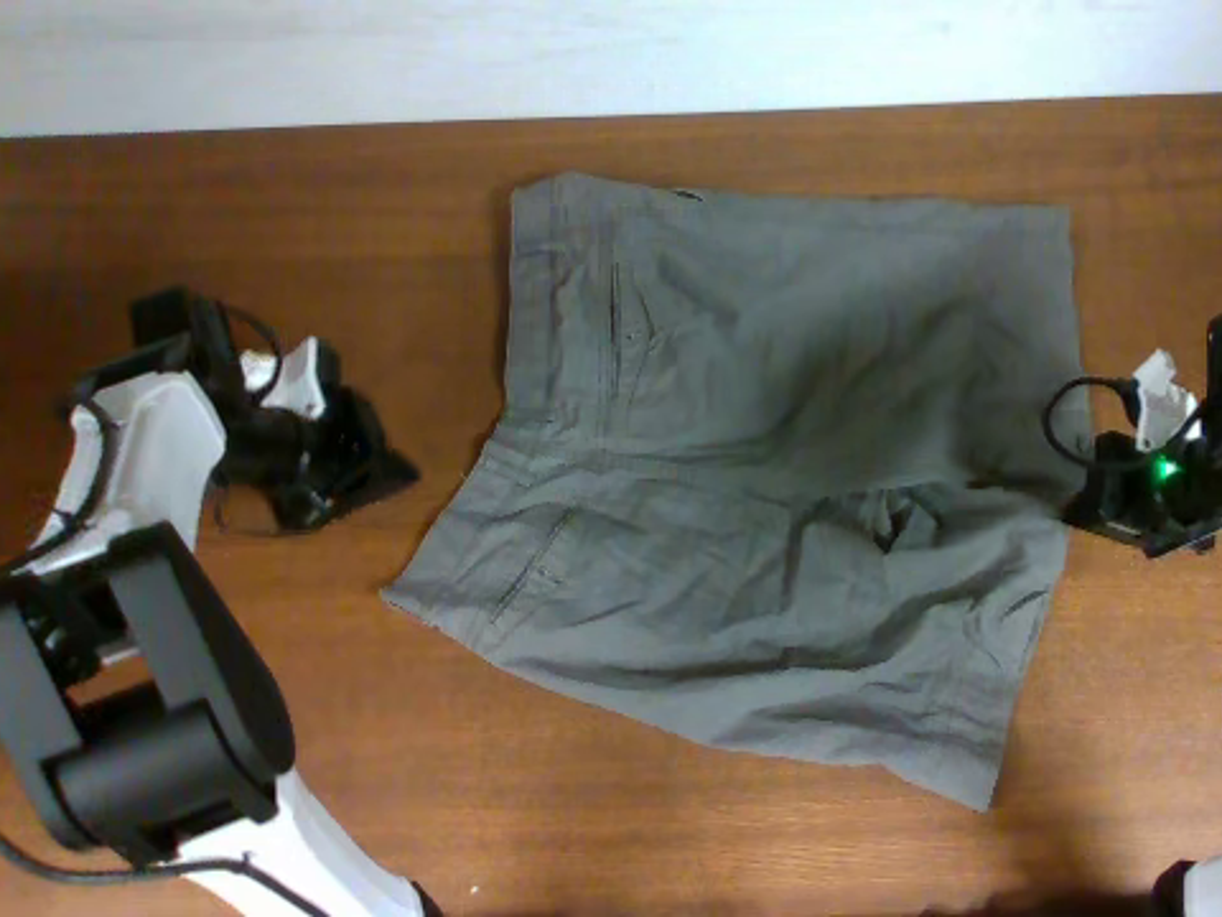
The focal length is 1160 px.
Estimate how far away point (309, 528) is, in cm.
83.8
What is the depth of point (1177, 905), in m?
0.697
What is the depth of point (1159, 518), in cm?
79.9
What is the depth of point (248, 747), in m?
0.499
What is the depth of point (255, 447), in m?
0.750
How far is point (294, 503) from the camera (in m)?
0.833
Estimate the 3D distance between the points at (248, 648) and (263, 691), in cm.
2.1
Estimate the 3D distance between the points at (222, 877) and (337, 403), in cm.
36.7
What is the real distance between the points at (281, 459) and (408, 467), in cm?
14.3
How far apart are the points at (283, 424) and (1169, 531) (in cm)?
60.9
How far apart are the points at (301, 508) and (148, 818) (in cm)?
35.4
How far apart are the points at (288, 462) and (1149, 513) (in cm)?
58.4
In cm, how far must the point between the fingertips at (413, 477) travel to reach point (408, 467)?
1.4
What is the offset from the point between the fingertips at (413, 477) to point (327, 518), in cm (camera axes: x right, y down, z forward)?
-3.9, 2.8, -7.8
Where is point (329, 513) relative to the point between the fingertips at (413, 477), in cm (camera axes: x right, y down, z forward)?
-3.6, 2.4, -8.3
